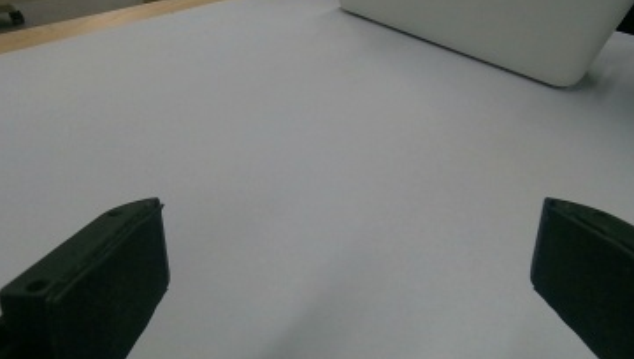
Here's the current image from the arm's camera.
- distance camera to the bin located at (497, 23): 0.347 m
